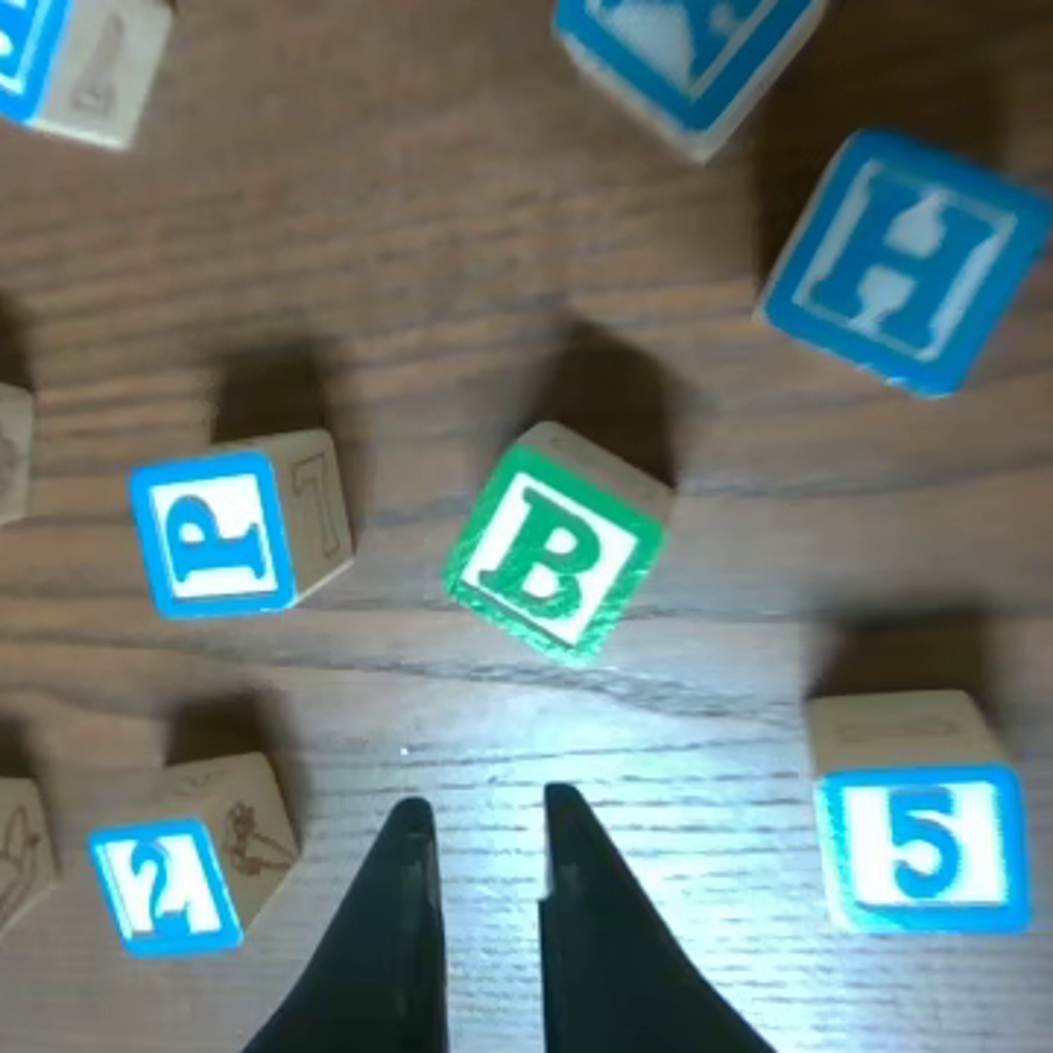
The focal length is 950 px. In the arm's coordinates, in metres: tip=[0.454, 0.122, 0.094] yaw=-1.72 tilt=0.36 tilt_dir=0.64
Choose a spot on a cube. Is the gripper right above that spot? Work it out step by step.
Cube: at (565, 530)
Spot straight below the gripper: (570, 655)
Gap right in the picture: about -0.001 m
Gap up in the picture: about 0.022 m
Picture right, in the arm's axes = (cos(yaw), sin(yaw)) = (cos(-1.72), sin(-1.72)) = (-0.149, -0.989)
Picture up, in the arm's axes = (-sin(yaw), cos(yaw)) = (0.989, -0.149)
Move = gap right * picture right + gap up * picture up = -0.001 * (-0.149, -0.989) + 0.022 * (0.989, -0.149) = (0.022, -0.002) m
New position = tip + move = (0.454, 0.122) + (0.022, -0.002) = (0.476, 0.120) m
Length of the move = sqrt(0.022^2 + (-0.002)^2) = 0.022 m
Lined up (within 0.02 m)? 0.022 >= 0.02, so no
